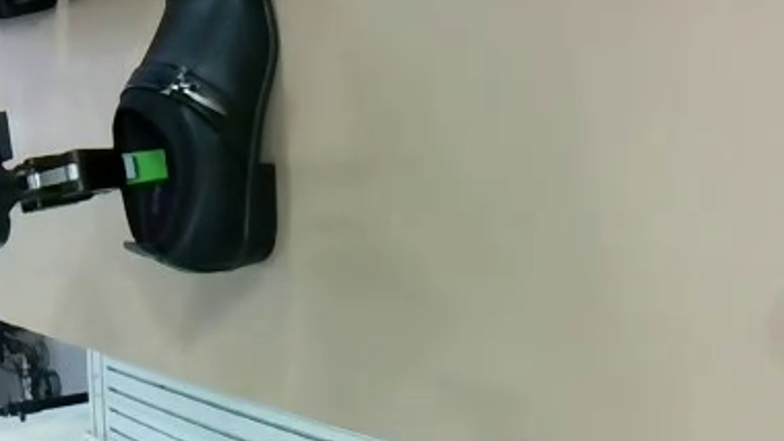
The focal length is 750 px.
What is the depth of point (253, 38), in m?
0.511
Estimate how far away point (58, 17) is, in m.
0.775
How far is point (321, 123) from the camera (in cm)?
49.8
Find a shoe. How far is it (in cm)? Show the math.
Pixel: (193, 100)
Edge pixels: (123, 92), (269, 92)
Size in pixels = 269 - 123 = 146 px
Actual size ≈ 10.3 cm
Depth = focal length * actual size / size in pixels = 750 * 10.3 / 146 = 52.9 cm
